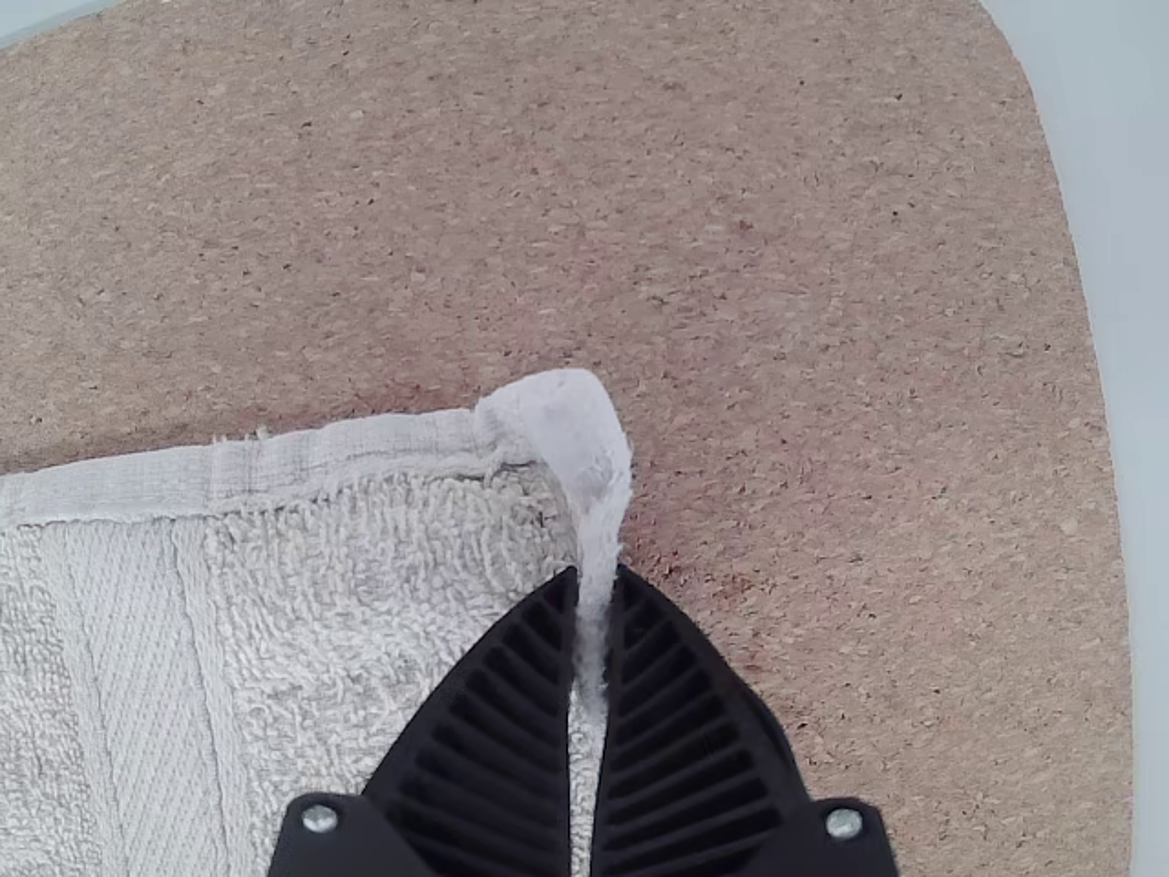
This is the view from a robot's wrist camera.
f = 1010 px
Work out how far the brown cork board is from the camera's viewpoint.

Around 130 mm.

